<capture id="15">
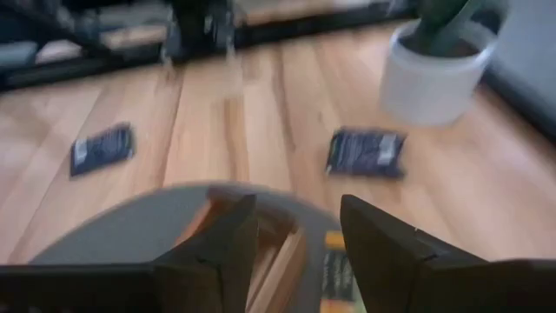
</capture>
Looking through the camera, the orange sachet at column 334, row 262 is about 218 millimeters away.
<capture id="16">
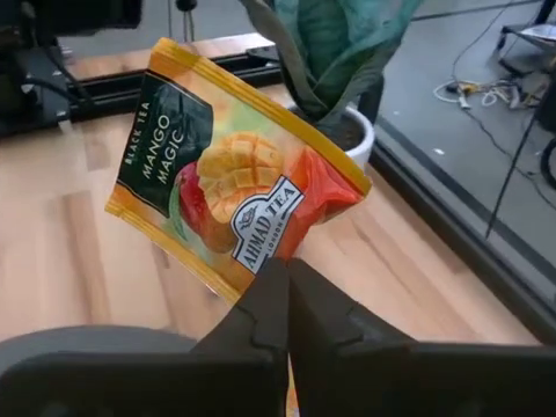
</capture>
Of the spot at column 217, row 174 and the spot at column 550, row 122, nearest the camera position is the spot at column 217, row 174.
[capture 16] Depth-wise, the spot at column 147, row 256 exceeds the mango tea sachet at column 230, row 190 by 202 millimeters.
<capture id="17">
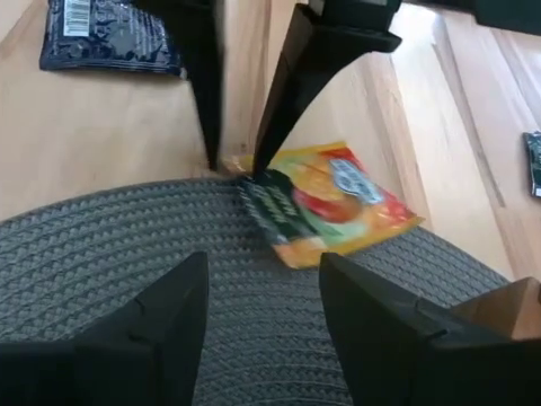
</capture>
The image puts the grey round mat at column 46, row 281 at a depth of 119 millimeters.
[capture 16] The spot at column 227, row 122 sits 116 millimeters from the camera.
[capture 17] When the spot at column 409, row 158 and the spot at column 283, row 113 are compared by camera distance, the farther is the spot at column 409, row 158.
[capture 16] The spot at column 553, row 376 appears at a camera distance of 37 millimeters.
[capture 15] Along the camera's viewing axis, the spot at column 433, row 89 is 274 millimeters out.
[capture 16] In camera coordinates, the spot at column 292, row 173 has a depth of 110 millimeters.
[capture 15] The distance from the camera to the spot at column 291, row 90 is 384 millimeters.
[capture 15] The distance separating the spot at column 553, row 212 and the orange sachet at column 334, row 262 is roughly 182 millimeters.
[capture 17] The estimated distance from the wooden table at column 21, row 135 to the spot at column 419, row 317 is 162 millimeters.
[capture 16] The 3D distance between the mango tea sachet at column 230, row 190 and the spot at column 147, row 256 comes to 230 millimeters.
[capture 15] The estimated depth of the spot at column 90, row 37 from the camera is 445 millimeters.
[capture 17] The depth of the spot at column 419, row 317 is 70 millimeters.
